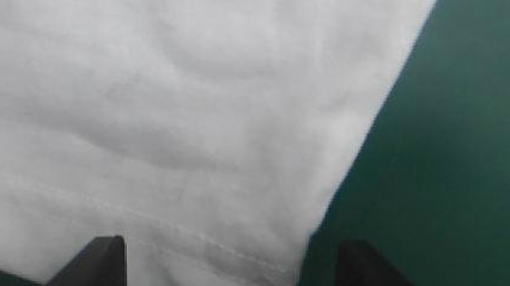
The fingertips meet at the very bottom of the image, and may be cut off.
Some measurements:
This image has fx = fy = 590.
sideways and up-down fingertip shift to the T-shirt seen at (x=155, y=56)	left 2 centimetres, up 4 centimetres
sensor-to-T-shirt distance	12 centimetres
